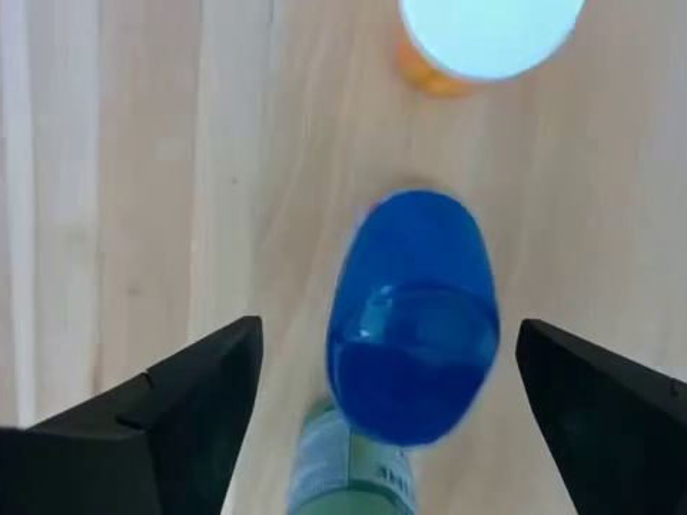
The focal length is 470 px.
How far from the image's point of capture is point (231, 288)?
0.798 feet

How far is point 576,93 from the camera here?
17.9cm

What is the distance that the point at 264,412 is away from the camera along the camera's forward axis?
212mm

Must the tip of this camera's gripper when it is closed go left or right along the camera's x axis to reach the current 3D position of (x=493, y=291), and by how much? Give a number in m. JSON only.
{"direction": "right", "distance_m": 0.024}

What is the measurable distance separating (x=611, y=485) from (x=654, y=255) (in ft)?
0.502

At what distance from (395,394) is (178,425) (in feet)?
0.172

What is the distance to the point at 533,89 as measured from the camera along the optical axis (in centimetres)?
18.0

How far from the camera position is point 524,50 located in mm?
115

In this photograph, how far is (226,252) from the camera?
0.240 metres

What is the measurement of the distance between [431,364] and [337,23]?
137mm

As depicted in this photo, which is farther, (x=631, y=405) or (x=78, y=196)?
(x=78, y=196)

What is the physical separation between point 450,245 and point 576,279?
11.4 cm

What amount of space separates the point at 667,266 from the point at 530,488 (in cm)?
11.9

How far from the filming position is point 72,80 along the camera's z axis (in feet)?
0.735

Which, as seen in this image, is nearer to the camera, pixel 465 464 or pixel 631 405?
pixel 631 405

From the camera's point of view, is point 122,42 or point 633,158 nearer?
point 633,158

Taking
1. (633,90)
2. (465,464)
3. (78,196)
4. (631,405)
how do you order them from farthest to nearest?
(78,196)
(465,464)
(633,90)
(631,405)

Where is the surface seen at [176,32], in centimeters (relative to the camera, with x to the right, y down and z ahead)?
(-7.8, -10.6, 21.8)

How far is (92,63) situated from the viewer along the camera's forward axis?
8.75 inches

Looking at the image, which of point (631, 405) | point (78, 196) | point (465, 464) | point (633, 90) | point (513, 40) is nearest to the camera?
point (631, 405)

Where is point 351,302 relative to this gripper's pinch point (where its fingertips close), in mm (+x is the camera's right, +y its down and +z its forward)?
(-10, -10, -4)

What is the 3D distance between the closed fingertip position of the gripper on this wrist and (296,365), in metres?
0.107

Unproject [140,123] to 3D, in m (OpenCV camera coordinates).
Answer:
(-0.099, -0.065, 0.228)

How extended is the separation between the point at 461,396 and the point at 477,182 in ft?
0.353

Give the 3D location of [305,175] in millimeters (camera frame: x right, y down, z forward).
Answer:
(-15, -33, 190)

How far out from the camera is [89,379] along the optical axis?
257mm

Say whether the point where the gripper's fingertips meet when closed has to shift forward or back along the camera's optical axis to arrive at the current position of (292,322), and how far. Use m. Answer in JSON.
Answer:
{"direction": "forward", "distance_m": 0.094}
